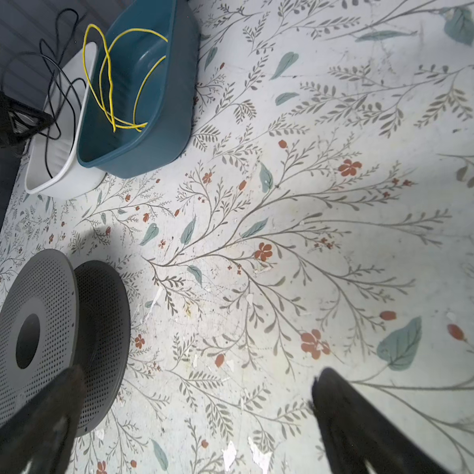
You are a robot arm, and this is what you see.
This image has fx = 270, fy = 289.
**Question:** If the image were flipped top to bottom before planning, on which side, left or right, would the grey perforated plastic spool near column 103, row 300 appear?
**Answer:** left

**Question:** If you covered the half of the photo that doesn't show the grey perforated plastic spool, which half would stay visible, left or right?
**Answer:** left

